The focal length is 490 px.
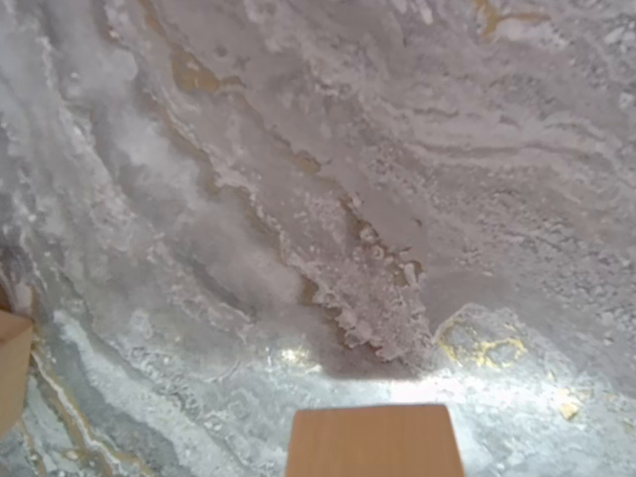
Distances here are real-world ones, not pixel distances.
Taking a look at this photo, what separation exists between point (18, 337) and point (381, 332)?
0.09 m

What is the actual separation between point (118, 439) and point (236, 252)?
0.201 ft

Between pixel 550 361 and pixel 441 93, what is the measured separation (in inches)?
2.62

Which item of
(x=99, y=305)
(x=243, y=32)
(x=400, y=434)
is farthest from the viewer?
(x=99, y=305)

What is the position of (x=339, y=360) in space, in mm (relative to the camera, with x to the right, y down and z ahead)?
(6, 29, 122)

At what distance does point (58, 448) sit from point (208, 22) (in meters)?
0.11

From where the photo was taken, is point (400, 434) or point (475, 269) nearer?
point (400, 434)

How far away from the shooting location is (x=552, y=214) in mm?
105

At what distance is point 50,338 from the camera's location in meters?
0.13

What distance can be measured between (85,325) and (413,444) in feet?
0.29

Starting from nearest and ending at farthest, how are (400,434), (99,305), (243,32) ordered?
(400,434), (243,32), (99,305)

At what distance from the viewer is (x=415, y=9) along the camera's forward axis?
0.10 metres

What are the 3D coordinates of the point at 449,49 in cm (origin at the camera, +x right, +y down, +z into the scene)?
(2.8, -3.6, 10.0)

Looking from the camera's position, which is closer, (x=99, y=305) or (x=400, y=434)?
(x=400, y=434)

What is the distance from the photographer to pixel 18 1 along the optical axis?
11.1cm

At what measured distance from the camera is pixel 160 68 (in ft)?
0.36

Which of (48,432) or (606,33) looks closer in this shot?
(606,33)

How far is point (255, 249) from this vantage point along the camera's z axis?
0.384 feet

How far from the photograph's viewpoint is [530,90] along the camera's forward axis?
3.93 inches

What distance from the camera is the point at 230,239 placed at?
117 mm

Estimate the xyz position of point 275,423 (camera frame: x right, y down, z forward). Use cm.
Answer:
(-1.0, 4.6, 12.9)

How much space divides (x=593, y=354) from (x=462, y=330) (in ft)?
0.11

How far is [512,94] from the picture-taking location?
0.10 metres
